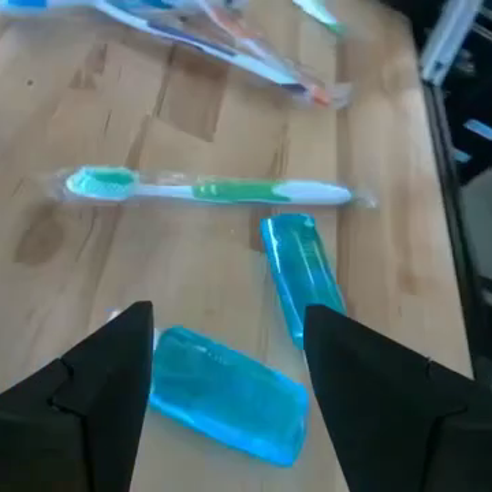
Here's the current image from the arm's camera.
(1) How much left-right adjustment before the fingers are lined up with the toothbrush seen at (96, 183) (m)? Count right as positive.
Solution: -0.051
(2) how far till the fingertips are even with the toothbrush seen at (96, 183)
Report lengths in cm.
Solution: 10.2
